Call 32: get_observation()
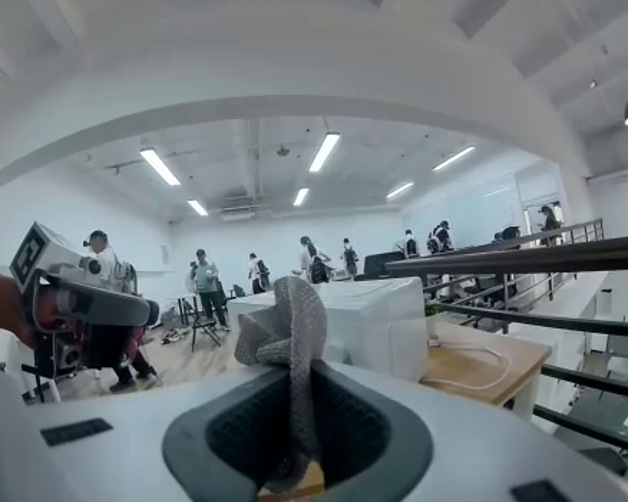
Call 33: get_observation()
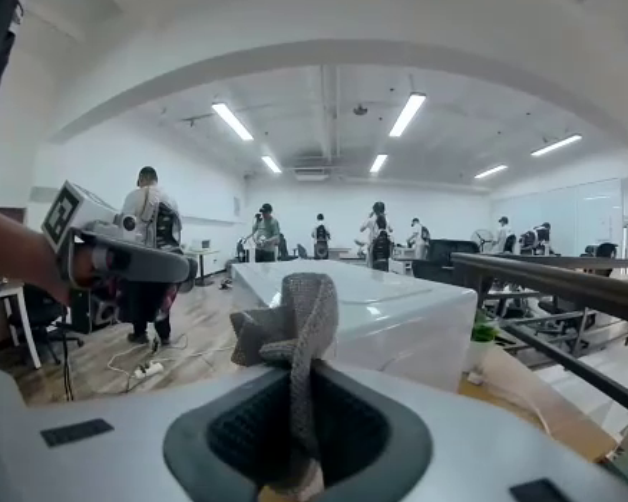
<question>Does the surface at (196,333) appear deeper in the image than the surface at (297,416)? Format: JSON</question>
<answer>{"estimate": true}</answer>
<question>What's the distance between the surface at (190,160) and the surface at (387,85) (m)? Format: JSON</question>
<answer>{"estimate_m": 3.89}</answer>
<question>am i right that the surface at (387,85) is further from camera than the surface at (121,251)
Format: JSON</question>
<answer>{"estimate": true}</answer>
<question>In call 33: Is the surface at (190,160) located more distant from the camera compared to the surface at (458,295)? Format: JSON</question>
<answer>{"estimate": true}</answer>
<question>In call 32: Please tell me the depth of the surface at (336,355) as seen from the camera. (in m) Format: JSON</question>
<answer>{"estimate_m": 0.32}</answer>
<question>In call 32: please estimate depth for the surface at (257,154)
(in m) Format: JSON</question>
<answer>{"estimate_m": 4.07}</answer>
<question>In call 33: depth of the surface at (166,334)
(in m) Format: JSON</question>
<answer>{"estimate_m": 1.99}</answer>
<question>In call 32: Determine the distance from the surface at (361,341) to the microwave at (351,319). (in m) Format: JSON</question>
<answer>{"estimate_m": 0.04}</answer>
